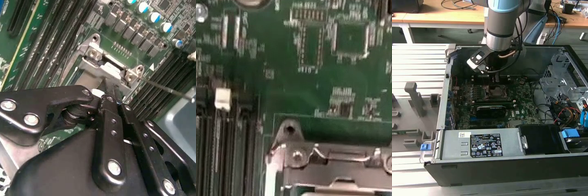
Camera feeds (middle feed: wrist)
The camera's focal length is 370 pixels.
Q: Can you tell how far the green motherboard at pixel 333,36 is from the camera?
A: Depth: 18.0 cm.
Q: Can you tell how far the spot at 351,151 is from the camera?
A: Depth: 17.3 cm.
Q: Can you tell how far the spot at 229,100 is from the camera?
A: Depth: 16.4 cm.
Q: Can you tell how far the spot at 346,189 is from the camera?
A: Depth: 17.0 cm.
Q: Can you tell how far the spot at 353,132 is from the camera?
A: Depth: 17.8 cm.
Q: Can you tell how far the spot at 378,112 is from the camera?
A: Depth: 17.8 cm.
